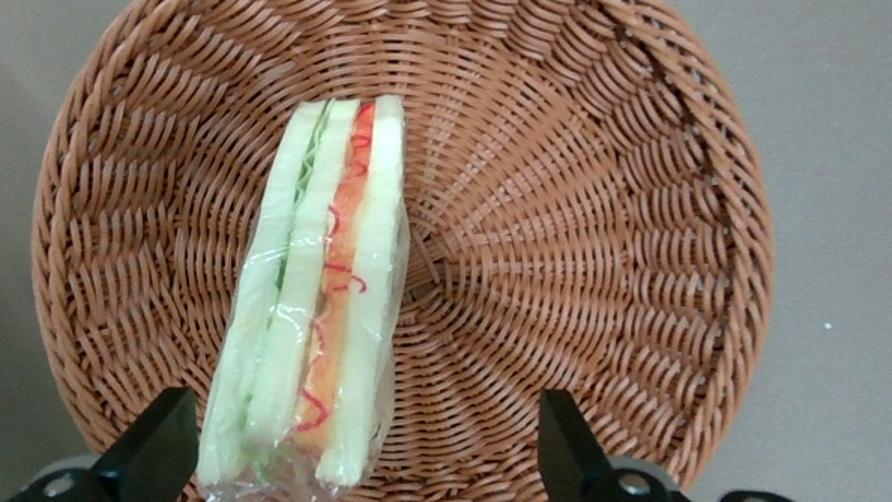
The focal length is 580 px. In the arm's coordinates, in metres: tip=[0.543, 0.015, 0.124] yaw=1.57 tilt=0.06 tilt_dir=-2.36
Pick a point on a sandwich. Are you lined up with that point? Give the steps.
Sandwich: pixel (320, 292)
Where the gripper would land: (378, 373)
Gap right in the image ≈ -0.019 m
Gap up in the image ≈ 0.023 m
Image right, in the arm's axes = (cos(yaw), sin(yaw)) = (cos(1.57), sin(1.57)) = (0.001, 1.000)
Image up, in the arm's axes = (-sin(yaw), cos(yaw)) = (-1.000, 0.001)
Move = gap right × image right + gap up × image up = -0.019 × (0.001, 1.000) + 0.023 × (-1.000, 0.001) = (-0.023, -0.019) m
Target = tip + move = (0.543, 0.015) + (-0.023, -0.019) = (0.520, -0.004) m
Length of the move = √((-0.023)² + (-0.019)²) = 0.030 m
Lined up (within 0.02 m)? 0.030 ≥ 0.02, so no
